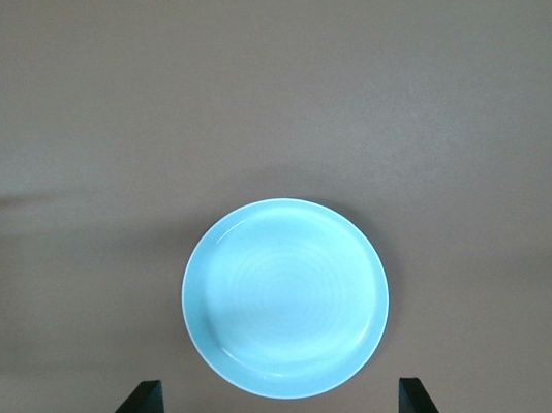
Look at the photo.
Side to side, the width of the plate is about 8 inches.
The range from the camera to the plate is 15 inches.
